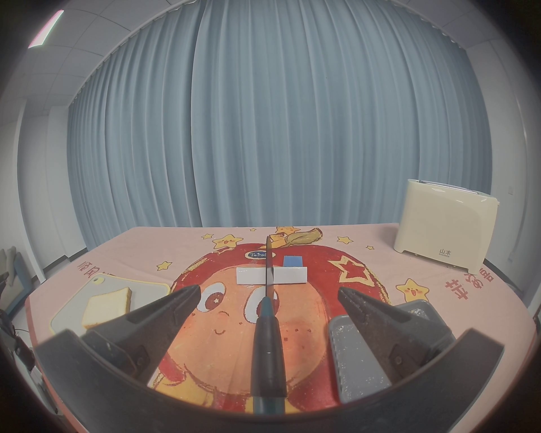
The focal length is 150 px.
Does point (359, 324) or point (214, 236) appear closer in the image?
point (359, 324)

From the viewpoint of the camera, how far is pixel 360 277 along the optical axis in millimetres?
220

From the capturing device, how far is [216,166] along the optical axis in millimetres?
910

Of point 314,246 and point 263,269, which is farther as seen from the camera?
point 314,246

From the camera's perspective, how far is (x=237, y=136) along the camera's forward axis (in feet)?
2.860

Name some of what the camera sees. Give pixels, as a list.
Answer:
- grey flat dish (360, 360)

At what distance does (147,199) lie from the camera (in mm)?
1065

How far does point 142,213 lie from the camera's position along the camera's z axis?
43.00 inches

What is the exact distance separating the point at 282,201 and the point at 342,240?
625 millimetres

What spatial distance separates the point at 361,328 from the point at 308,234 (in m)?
0.338

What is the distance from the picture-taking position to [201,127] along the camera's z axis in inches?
32.16

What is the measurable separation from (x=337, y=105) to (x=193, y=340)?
113.5 cm

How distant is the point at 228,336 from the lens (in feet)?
0.469

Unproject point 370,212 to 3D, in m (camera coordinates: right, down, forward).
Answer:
(0.712, -0.025, 0.918)

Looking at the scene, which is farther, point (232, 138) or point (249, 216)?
point (249, 216)

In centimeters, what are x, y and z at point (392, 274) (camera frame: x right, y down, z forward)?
(22.2, 10.7, 20.8)

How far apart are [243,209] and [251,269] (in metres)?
0.813

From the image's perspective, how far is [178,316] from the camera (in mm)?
65
